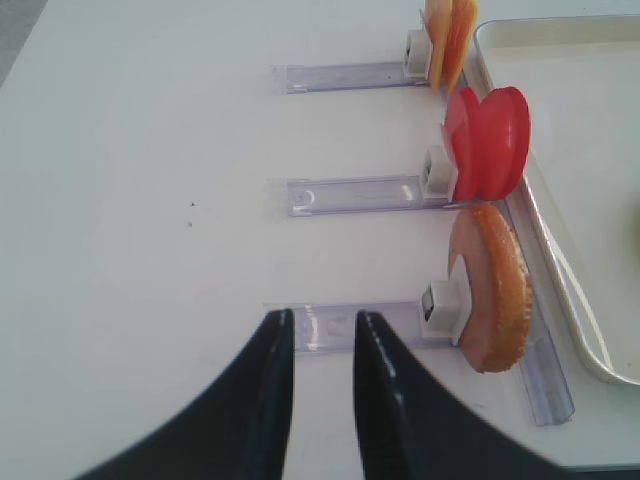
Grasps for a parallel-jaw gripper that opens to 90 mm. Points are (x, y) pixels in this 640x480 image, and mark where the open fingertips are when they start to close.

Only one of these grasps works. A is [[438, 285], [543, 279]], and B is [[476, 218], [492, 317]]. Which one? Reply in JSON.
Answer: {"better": "A", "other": "finger_hits_object"}

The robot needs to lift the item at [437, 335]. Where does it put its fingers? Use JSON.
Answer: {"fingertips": [[436, 250], [540, 285]]}

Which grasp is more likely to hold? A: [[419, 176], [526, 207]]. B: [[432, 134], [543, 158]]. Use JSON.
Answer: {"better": "B", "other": "slips"}

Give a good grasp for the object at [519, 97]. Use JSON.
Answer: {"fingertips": [[433, 130], [539, 154]]}

